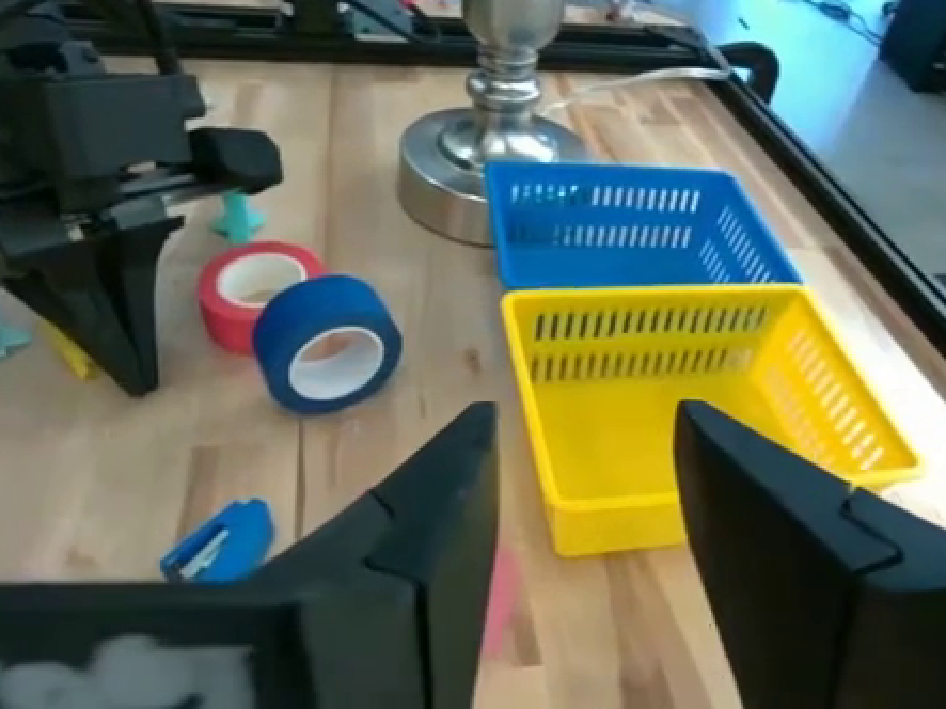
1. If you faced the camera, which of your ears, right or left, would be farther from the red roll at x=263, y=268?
left
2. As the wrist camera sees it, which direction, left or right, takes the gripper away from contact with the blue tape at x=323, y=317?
right
